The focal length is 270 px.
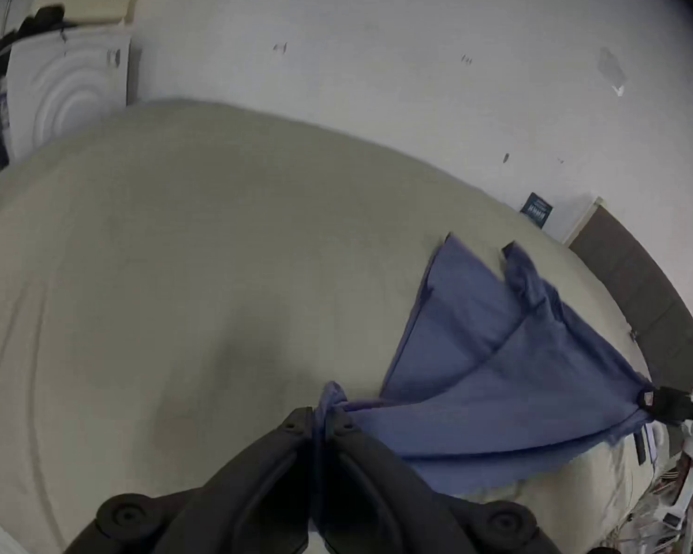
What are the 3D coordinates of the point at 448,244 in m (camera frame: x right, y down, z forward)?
(0.160, -0.053, 0.395)

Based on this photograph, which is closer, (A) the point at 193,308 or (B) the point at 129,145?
(A) the point at 193,308

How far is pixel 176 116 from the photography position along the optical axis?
1.824 feet

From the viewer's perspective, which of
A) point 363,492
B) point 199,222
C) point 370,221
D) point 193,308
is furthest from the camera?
point 370,221

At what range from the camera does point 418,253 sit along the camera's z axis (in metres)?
0.367

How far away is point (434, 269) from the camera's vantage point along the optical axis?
33.2 cm

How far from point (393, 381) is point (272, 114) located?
1006 mm

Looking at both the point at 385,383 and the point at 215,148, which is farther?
the point at 215,148

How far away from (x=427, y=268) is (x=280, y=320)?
0.213m

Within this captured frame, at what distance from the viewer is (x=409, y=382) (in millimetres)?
209

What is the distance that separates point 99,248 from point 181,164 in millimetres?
221

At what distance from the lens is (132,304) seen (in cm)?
16.8

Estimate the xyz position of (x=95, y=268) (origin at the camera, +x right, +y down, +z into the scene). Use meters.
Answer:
(-0.232, -0.015, 0.172)

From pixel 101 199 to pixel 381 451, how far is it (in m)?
0.396

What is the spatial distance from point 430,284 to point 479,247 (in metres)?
0.245

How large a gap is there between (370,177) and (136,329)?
511mm

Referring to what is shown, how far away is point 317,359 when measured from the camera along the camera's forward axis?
19.8cm

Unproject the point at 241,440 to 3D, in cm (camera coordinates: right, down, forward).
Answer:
(-6.5, 10.4, 13.8)

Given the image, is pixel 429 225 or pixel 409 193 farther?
pixel 409 193

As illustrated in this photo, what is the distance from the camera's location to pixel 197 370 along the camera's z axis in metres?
0.158

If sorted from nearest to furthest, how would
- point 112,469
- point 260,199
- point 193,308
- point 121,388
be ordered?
point 112,469 < point 121,388 < point 193,308 < point 260,199

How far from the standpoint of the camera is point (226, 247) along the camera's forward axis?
0.248 metres

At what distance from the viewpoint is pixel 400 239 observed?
37.7cm
